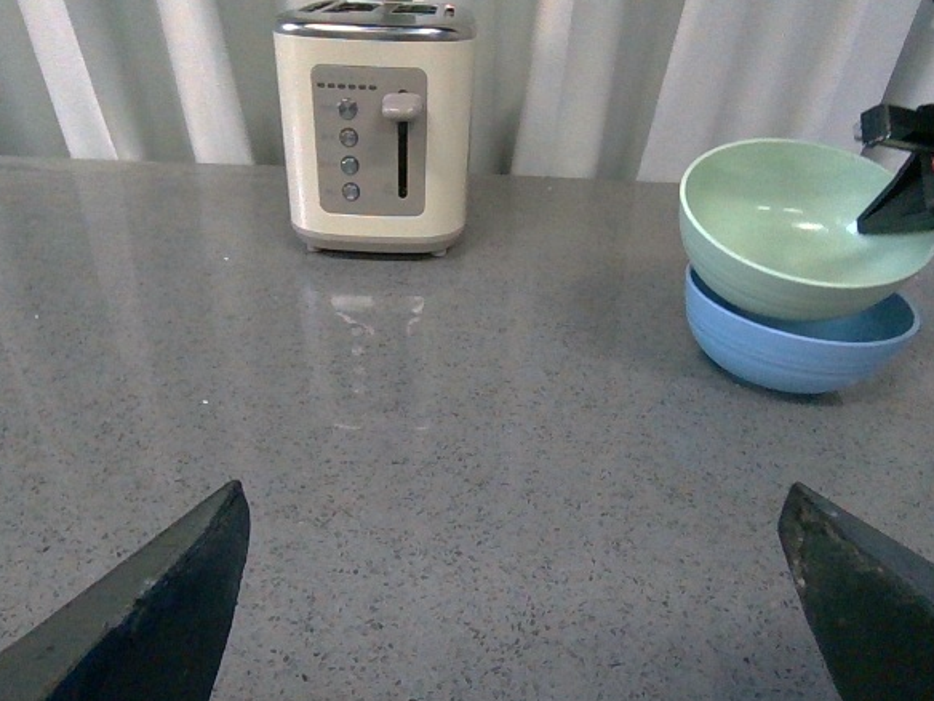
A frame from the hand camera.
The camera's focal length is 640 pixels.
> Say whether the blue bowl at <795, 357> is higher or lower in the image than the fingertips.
Higher.
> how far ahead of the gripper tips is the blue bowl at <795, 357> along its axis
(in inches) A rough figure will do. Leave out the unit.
9
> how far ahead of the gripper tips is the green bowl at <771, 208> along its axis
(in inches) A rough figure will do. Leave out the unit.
14
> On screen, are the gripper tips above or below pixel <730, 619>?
Above.
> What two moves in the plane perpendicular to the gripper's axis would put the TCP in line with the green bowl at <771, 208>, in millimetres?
right by 207, down by 49
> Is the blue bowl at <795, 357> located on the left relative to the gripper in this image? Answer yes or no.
No.
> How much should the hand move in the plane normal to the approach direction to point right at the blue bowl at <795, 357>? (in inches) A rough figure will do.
right by 7, down by 4
